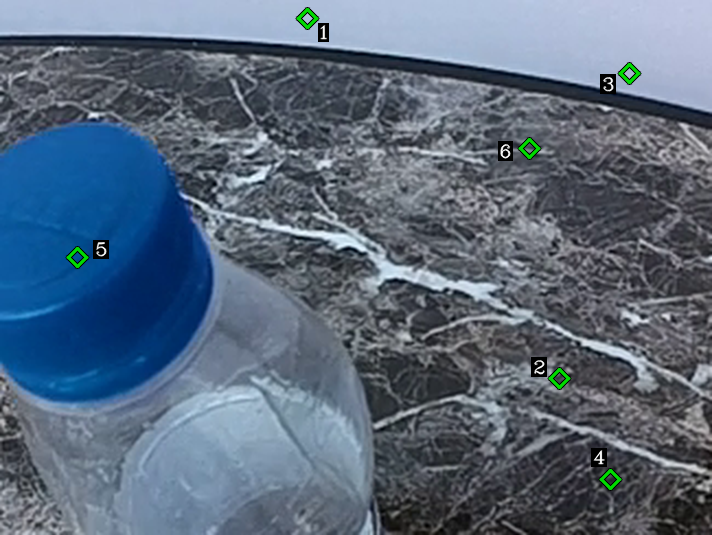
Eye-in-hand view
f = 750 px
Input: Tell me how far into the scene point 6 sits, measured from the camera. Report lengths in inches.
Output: 15.8
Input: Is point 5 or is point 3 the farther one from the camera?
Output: point 3
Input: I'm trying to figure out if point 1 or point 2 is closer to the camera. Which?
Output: point 2
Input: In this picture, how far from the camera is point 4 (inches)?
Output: 11.4
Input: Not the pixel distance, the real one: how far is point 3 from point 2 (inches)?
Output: 8.4
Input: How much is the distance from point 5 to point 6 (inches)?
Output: 14.0
